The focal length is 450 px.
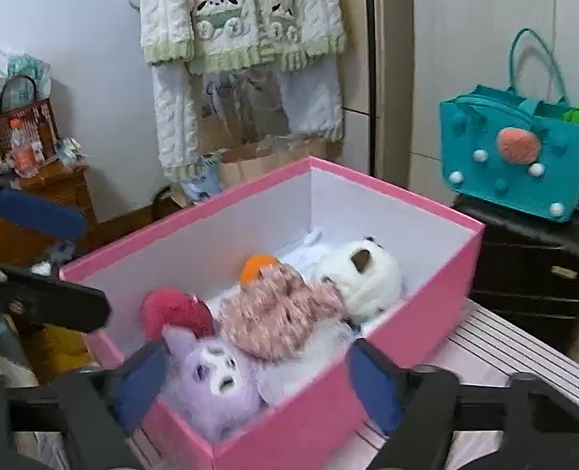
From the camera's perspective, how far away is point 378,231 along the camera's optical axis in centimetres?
44.4

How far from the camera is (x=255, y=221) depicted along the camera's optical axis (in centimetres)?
44.8

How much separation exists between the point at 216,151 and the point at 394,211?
3.808 ft

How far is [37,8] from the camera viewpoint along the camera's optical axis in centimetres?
119.6

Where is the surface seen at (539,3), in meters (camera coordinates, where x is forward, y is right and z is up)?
(0.759, 0.541, 0.490)

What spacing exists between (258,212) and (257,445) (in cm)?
26.8

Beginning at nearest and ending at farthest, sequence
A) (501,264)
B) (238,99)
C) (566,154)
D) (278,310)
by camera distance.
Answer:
(278,310) < (566,154) < (501,264) < (238,99)

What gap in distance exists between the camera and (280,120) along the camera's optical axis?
153.1cm

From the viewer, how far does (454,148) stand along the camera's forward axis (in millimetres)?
870

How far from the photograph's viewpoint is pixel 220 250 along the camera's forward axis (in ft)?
1.402

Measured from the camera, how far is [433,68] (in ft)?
3.312

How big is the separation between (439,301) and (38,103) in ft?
4.531

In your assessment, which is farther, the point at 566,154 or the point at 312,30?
the point at 312,30

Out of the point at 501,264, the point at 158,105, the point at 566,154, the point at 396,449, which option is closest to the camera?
the point at 396,449

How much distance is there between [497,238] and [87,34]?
1.420 metres

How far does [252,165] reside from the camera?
127.7 centimetres

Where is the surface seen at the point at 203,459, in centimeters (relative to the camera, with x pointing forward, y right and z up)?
(19.9, -4.1, -11.0)

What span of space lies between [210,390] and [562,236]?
2.472 feet

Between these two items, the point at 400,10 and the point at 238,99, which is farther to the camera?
the point at 238,99

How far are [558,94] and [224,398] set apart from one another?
0.917 m

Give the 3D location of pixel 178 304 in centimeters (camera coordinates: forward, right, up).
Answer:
(36.4, -9.2, -5.8)

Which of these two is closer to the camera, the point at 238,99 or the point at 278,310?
the point at 278,310

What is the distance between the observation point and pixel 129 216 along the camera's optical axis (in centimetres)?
174.4
